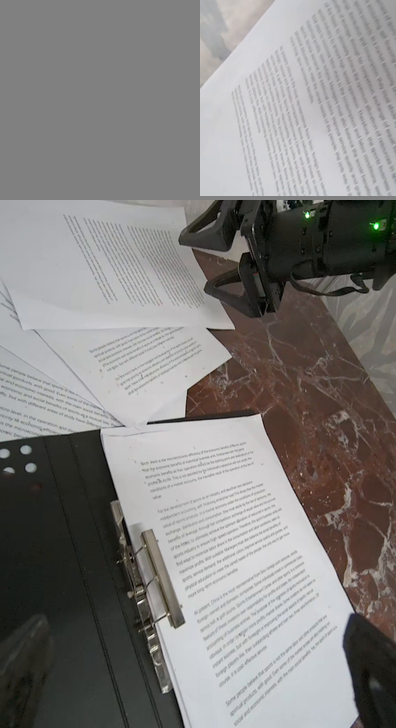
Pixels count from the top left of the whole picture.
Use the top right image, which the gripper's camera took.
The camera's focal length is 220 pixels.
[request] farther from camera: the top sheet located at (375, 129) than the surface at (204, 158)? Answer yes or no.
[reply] no
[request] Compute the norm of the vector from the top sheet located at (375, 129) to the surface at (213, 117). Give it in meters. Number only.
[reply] 0.191
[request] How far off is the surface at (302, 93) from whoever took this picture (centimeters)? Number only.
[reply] 18.2
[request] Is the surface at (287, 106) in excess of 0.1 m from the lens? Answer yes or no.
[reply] yes
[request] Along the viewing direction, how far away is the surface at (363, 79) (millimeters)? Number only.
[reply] 150
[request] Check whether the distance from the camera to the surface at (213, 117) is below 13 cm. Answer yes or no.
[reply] no
